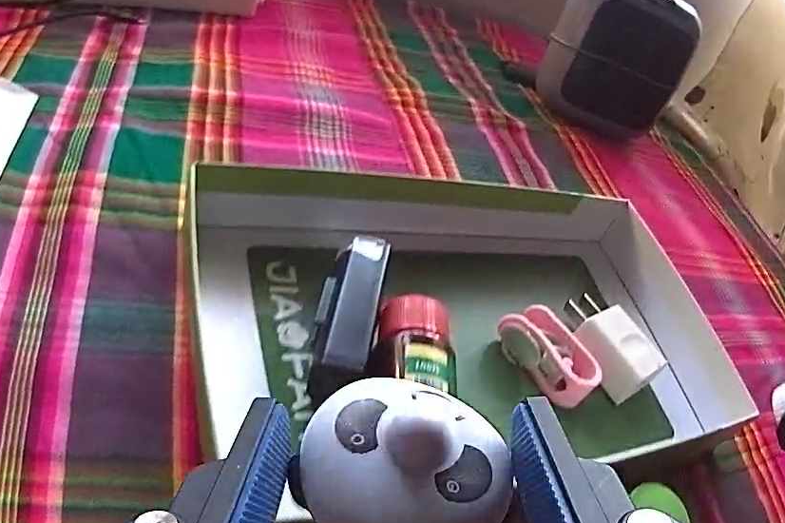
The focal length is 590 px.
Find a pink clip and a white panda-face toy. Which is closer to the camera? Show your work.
Pink clip: at (537, 342), depth ≈ 24.7 cm
White panda-face toy: at (405, 471), depth ≈ 10.5 cm
Depths: 10.5 < 24.7
Closer to the camera: white panda-face toy
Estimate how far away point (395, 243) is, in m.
0.282
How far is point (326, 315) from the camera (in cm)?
21.4
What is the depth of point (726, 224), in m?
0.452
